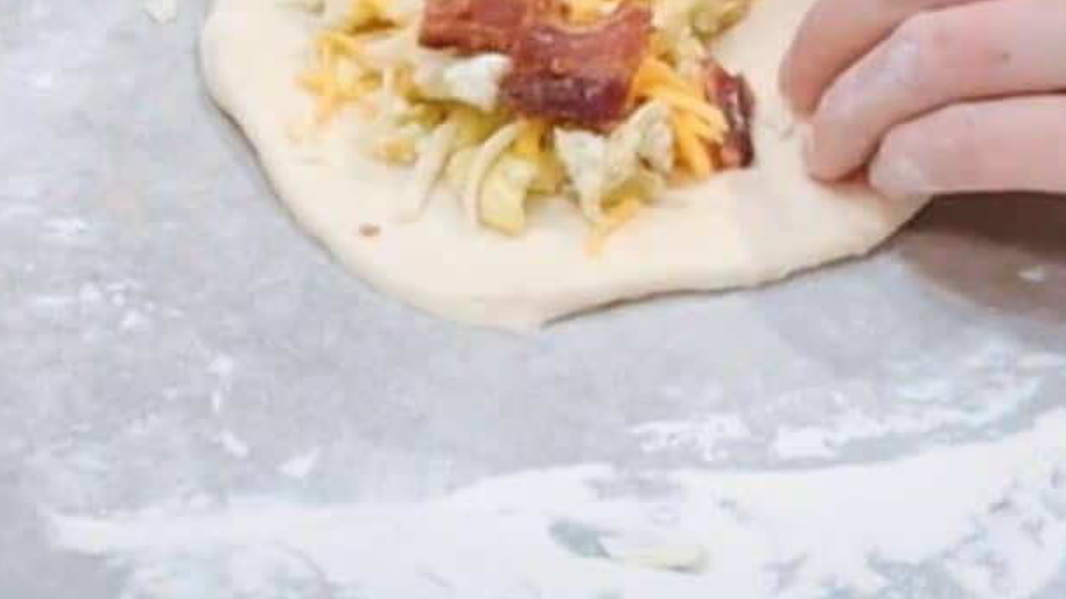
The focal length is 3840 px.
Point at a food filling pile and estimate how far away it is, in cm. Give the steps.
Location: (533, 34)
Opposite edges: (300, 0), (748, 86)
Span in pixels = √((748 − 300)² + (86 − 0)²) = 456 px
Physical span ≈ 9.8 cm
Distance = focal length × physical span ÷ span in pixels = 3840 × 9.8 ÷ 456 = 82.5 cm
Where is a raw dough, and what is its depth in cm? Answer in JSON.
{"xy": [557, 237], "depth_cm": 80.0}
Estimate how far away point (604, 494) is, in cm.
75.8
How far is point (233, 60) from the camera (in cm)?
83.7
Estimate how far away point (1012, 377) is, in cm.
78.4
